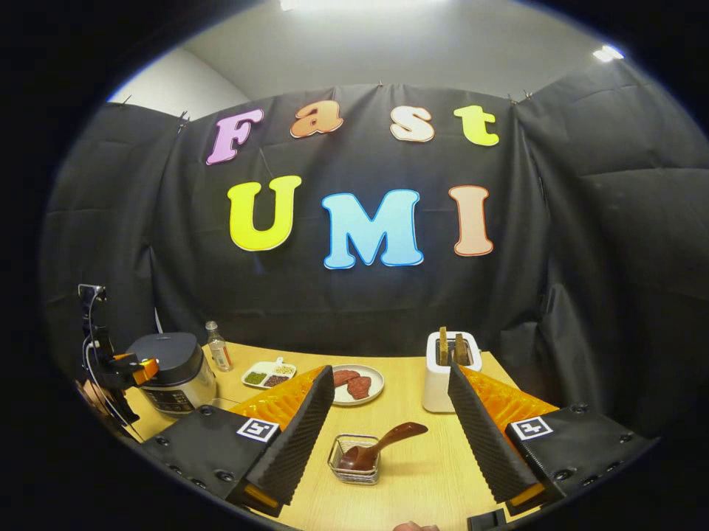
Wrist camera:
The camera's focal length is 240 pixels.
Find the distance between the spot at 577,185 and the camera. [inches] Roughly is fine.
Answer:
about 20 inches
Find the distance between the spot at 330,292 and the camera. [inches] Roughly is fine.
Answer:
about 32 inches
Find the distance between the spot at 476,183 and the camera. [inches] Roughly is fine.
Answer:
about 30 inches
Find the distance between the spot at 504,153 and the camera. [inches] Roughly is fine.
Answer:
about 30 inches
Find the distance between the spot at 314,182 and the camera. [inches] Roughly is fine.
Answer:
about 32 inches
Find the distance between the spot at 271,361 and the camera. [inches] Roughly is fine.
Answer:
about 28 inches
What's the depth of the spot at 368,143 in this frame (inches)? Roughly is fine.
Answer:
about 32 inches
